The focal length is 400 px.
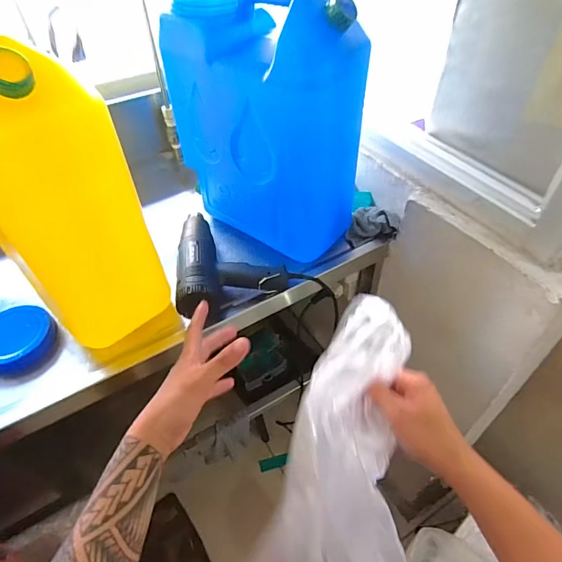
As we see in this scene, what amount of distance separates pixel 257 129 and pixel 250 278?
23.5 centimetres

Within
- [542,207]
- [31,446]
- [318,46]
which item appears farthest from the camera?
[31,446]

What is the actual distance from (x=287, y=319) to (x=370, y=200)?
0.612 meters

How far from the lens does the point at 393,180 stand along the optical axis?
0.736 metres

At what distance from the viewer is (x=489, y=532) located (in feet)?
1.110

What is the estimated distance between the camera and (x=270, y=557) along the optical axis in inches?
13.92

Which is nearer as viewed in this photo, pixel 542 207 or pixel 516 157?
pixel 542 207

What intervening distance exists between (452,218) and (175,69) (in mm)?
489

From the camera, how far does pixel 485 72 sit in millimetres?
607

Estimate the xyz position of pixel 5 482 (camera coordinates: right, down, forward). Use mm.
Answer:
(-557, 407, 809)

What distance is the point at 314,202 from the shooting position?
64.1 centimetres

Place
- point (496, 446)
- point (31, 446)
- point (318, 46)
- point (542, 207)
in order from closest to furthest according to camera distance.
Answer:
1. point (318, 46)
2. point (542, 207)
3. point (31, 446)
4. point (496, 446)

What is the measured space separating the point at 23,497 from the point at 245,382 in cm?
58.5

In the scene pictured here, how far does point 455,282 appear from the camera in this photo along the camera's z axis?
679 millimetres

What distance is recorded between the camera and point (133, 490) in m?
0.325

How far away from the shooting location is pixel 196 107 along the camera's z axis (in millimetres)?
621

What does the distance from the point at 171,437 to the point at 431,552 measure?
2.252 feet

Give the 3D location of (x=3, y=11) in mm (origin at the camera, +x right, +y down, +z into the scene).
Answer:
(-1090, -1058, 1570)

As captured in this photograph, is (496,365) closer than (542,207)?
No

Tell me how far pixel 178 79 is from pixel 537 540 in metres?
0.695

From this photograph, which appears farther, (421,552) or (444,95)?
(421,552)

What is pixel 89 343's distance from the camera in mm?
612

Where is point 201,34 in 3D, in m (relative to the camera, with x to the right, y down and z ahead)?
(-0.114, -0.352, 0.571)
